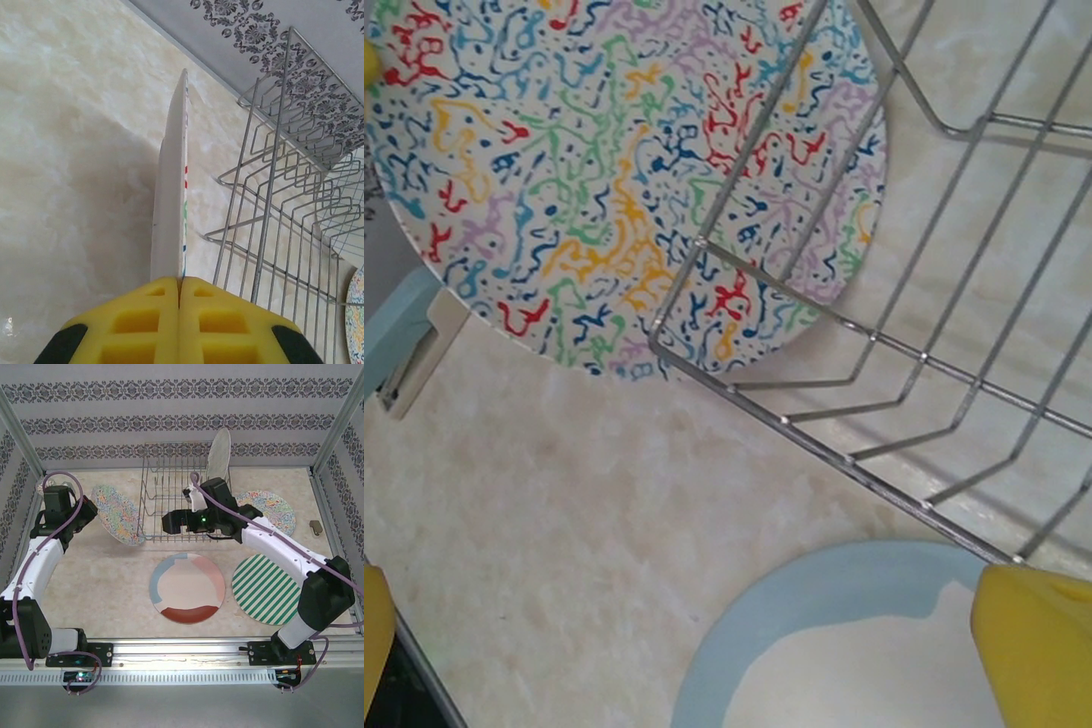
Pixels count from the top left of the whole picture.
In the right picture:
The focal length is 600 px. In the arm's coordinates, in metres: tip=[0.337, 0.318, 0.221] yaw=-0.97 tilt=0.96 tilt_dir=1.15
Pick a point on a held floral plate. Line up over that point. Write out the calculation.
Held floral plate: at (588, 167)
Where the gripper would land: (969, 577)
Offset right in the image ≈ -0.113 m
Offset up in the image ≈ 0.180 m
Image right, in the arm's axes = (cos(yaw), sin(yaw)) = (cos(-0.97), sin(-0.97)) = (0.565, -0.825)
Image up, in the arm's axes = (-sin(yaw), cos(yaw)) = (0.825, 0.565)
Move = offset right × image right + offset up × image up = -0.113 × (0.565, -0.825) + 0.180 × (0.825, 0.565) = (0.085, 0.195) m
New position = tip + move = (0.337, 0.318) + (0.085, 0.195) = (0.422, 0.513) m
Length of the move = √(0.085² + 0.195²) = 0.213 m
Lined up to begin with (within 0.02 m)? 0.213 ≥ 0.02, so no
